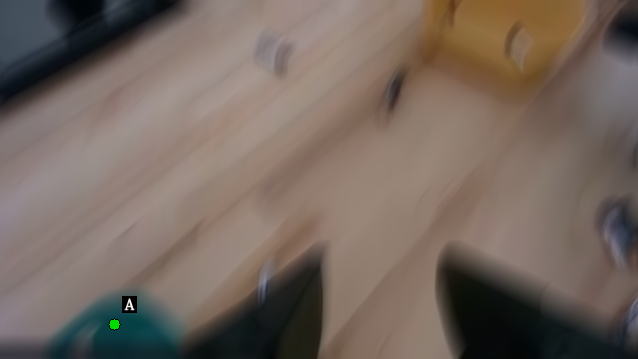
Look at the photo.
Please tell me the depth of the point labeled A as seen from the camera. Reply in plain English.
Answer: Around 23.5 centimetres.
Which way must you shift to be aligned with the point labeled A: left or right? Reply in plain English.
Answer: Going by the photo, left.
